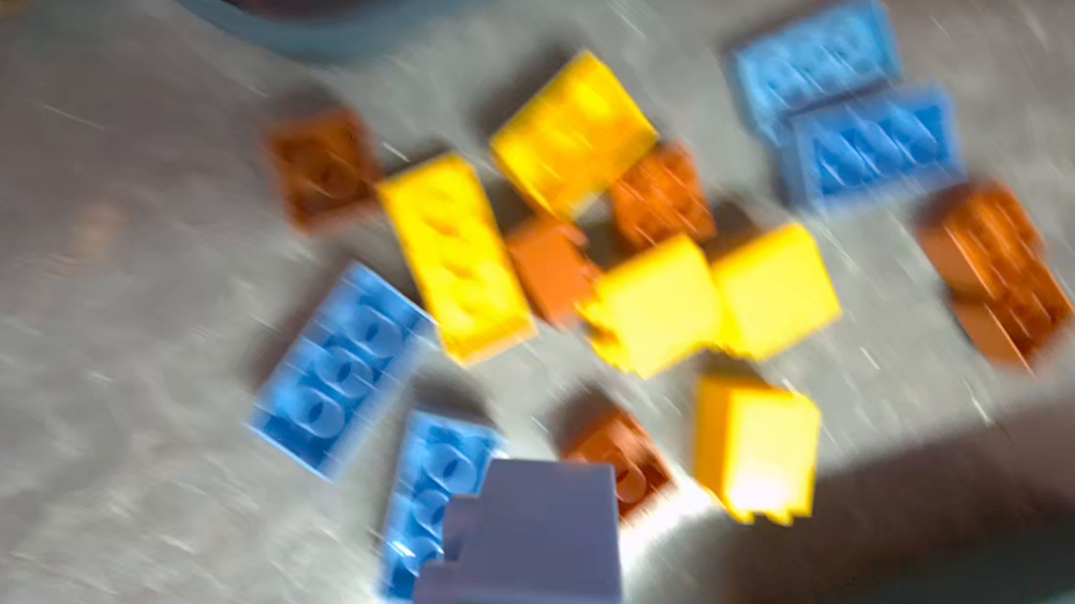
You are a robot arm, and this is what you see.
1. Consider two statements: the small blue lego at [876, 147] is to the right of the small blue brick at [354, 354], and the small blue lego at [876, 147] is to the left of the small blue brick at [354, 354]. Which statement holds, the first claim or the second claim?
the first claim
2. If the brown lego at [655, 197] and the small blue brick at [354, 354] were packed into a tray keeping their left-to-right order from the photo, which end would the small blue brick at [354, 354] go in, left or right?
left
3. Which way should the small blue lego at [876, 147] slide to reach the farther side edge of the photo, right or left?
left
